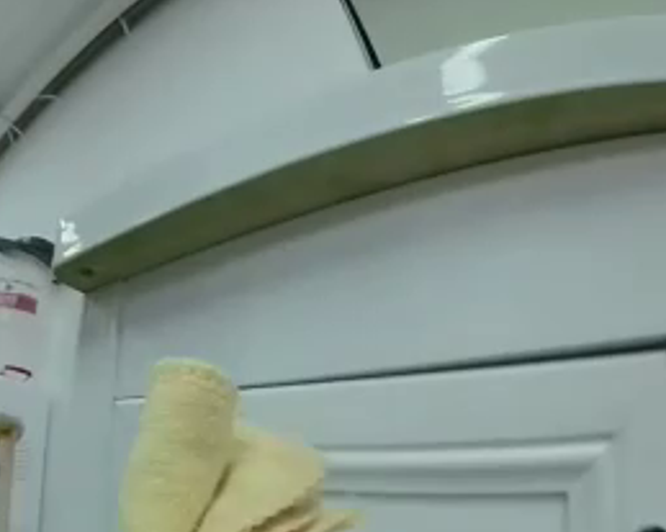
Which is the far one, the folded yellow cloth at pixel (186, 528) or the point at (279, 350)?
The point at (279, 350).
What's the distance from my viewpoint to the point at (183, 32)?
About 1534 mm.
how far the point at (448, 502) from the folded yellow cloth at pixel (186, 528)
About 113 mm.
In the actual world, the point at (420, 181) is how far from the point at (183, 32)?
About 1748 mm.
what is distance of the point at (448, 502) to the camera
About 144 mm.
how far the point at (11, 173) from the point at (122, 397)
About 2539 mm.
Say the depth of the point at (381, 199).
About 210 mm.
